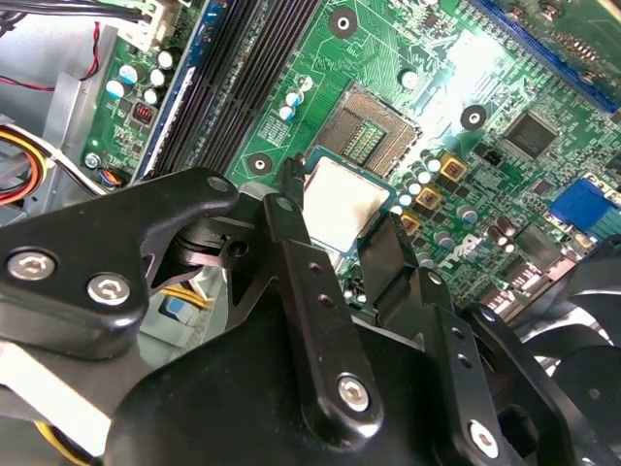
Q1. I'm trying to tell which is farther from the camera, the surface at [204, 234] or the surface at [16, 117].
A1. surface at [16, 117]

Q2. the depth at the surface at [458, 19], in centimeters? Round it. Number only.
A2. 16

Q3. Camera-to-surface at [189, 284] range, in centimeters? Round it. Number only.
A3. 23

